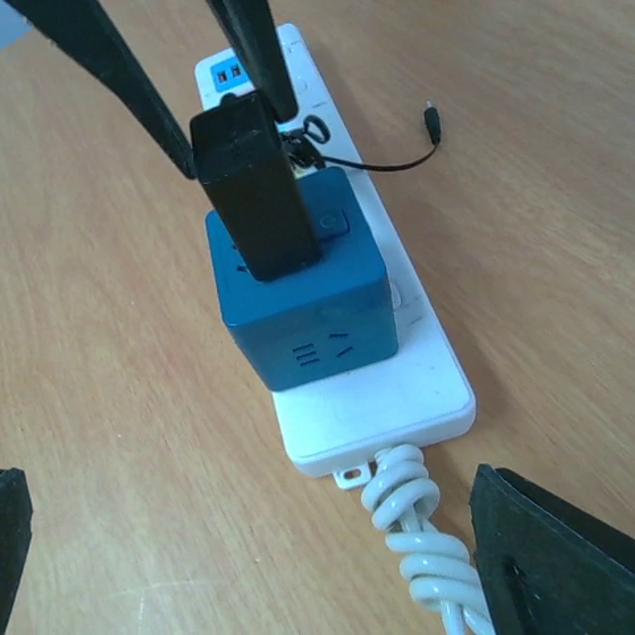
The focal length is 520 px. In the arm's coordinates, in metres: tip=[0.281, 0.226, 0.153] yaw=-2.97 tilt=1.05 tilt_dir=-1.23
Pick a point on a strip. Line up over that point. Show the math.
Strip: pixel (414, 398)
Spot straight below the gripper: (346, 579)
Gap right in the picture ~ 0.037 m
Gap up in the picture ~ 0.062 m
Picture right, in the arm's axes = (cos(yaw), sin(yaw)) = (cos(-2.97), sin(-2.97)) = (-0.985, -0.171)
Picture up, in the arm's axes = (-sin(yaw), cos(yaw)) = (0.171, -0.985)
Move = gap right * picture right + gap up * picture up = 0.037 * (-0.985, -0.171) + 0.062 * (0.171, -0.985) = (-0.026, -0.067) m
New position = tip + move = (0.281, 0.226) + (-0.026, -0.067) = (0.255, 0.159) m
Distance to move = sqrt((-0.026)**2 + (-0.067)**2) = 0.072 m
Lined up before moving (within 0.02 m)? 0.072 >= 0.02, so no
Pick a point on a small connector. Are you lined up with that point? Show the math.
Small connector: pixel (427, 122)
Spot straight below the gripper: (346, 579)
Gap right in the picture ~ 0.076 m
Gap up in the picture ~ 0.245 m
Picture right, in the arm's axes = (cos(yaw), sin(yaw)) = (cos(-2.97), sin(-2.97)) = (-0.985, -0.171)
Picture up, in the arm's axes = (-sin(yaw), cos(yaw)) = (0.171, -0.985)
Move = gap right * picture right + gap up * picture up = 0.076 * (-0.985, -0.171) + 0.245 * (0.171, -0.985) = (-0.033, -0.254) m
New position = tip + move = (0.281, 0.226) + (-0.033, -0.254) = (0.248, -0.028) m
Distance to move = sqrt((-0.033)**2 + (-0.254)**2) = 0.256 m
Lined up (within 0.02 m)? 0.256 >= 0.02, so no
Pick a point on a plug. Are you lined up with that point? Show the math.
Plug: pixel (255, 192)
Spot straight below the gripper: (346, 579)
Gap right in the picture ~ -0.001 m
Gap up in the picture ~ 0.088 m
Picture right, in the arm's axes = (cos(yaw), sin(yaw)) = (cos(-2.97), sin(-2.97)) = (-0.985, -0.171)
Picture up, in the arm's axes = (-sin(yaw), cos(yaw)) = (0.171, -0.985)
Move = gap right * picture right + gap up * picture up = -0.001 * (-0.985, -0.171) + 0.088 * (0.171, -0.985) = (0.016, -0.087) m
New position = tip + move = (0.281, 0.226) + (0.016, -0.087) = (0.297, 0.139) m
Distance to move = sqrt(0.016**2 + (-0.087)**2) = 0.088 m
Lined up (within 0.02 m)? 0.088 >= 0.02, so no
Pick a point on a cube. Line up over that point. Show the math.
Cube: pixel (308, 304)
Spot straight below the gripper: (346, 579)
Gap right in the picture ~ 0.006 m (measured in the arm's xy plane; from this camera angle, the point appears left of the landing spot)
Gap up in the picture ~ 0.075 m
Picture right, in the arm's axes = (cos(yaw), sin(yaw)) = (cos(-2.97), sin(-2.97)) = (-0.985, -0.171)
Picture up, in the arm's axes = (-sin(yaw), cos(yaw)) = (0.171, -0.985)
Move = gap right * picture right + gap up * picture up = 0.006 * (-0.985, -0.171) + 0.075 * (0.171, -0.985) = (0.007, -0.075) m
New position = tip + move = (0.281, 0.226) + (0.007, -0.075) = (0.288, 0.151) m
Distance to move = sqrt(0.007**2 + (-0.075)**2) = 0.075 m
Lined up before moving (within 0.02 m)? 0.075 >= 0.02, so no
